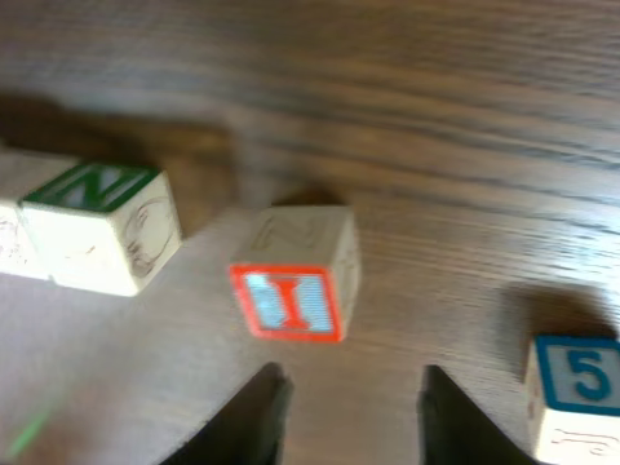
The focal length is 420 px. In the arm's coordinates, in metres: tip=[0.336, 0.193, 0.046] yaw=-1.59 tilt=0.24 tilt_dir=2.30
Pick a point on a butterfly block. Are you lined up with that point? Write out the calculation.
Butterfly block: at (295, 264)
Where the gripper would land: (380, 245)
Offset right in the picture ~ -0.020 m
Offset up in the picture ~ 0.012 m, after correcting for the viewing angle (in raw pixels, the point is below the landing spot)
Picture right, in the arm's axes = (cos(yaw), sin(yaw)) = (cos(-1.59), sin(-1.59)) = (-0.019, -1.000)
Picture up, in the arm's axes = (-sin(yaw), cos(yaw)) = (1.000, -0.019)
Move = offset right * picture right + offset up * picture up = -0.020 * (-0.019, -1.000) + 0.012 * (1.000, -0.019) = (0.012, 0.020) m
Target = tip + move = (0.336, 0.193) + (0.012, 0.020) = (0.348, 0.213) m
Length of the move = sqrt(0.012**2 + 0.020**2) = 0.023 m
Lined up (within 0.02 m)? 0.023 >= 0.02, so no
